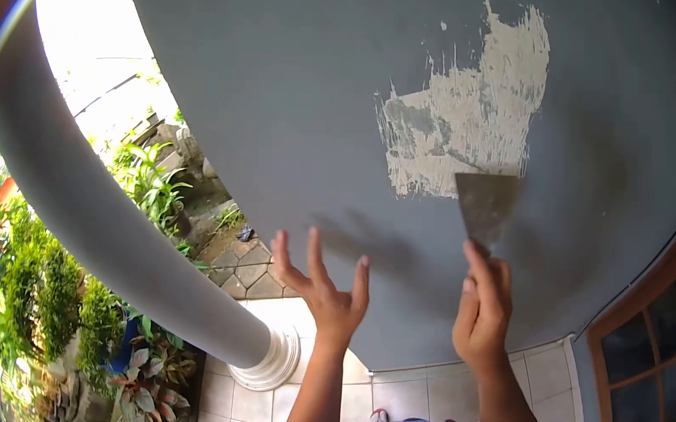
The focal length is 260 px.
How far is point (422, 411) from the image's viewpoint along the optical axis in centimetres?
96.1

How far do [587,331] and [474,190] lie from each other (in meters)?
1.336

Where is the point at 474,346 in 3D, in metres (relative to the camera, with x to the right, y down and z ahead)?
(0.143, 0.141, 0.218)

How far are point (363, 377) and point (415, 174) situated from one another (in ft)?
4.247

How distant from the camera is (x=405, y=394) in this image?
1.067m

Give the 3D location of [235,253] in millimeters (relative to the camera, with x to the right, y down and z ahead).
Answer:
(-845, 337, 2002)

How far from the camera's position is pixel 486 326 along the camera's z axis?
0.212 meters

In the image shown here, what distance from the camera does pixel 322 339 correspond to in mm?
316

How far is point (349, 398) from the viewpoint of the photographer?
1122mm

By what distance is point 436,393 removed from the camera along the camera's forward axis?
1.024m

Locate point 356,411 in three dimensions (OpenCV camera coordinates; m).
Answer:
(0.082, 1.032, 1.046)

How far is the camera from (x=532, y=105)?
0.659 ft

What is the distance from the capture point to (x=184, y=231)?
2179 mm

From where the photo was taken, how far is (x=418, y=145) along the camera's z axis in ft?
0.847

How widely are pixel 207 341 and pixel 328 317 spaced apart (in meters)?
1.068
